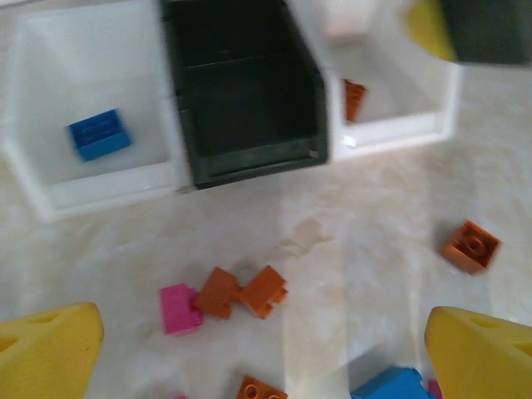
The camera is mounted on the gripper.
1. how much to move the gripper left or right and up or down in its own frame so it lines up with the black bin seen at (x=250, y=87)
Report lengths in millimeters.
It's 14 millimeters left and 28 millimeters up in the gripper's frame.
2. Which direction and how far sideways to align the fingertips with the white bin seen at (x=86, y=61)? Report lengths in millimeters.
Maybe 179 millimeters left.
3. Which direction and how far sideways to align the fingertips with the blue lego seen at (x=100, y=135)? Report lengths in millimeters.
Maybe 148 millimeters left.
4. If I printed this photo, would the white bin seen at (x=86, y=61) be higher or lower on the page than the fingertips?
The white bin seen at (x=86, y=61) is higher in the photo.
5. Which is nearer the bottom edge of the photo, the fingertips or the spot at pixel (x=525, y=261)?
The fingertips are nearer the bottom of the photo than the spot at pixel (x=525, y=261).
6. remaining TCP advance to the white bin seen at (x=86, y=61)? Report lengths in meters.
Around 0.286 meters forward.
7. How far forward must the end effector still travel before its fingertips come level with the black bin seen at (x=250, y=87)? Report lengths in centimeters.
About 30.2 centimeters.
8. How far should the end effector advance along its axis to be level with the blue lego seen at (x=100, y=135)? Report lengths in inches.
Still 8.8 inches.
